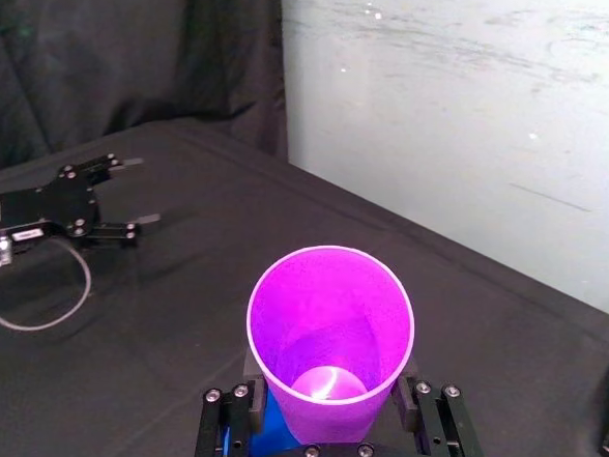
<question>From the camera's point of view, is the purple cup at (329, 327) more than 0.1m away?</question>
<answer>Yes</answer>
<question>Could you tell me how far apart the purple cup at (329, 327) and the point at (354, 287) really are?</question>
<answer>0.027m</answer>
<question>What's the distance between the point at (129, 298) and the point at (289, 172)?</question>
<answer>0.314m</answer>
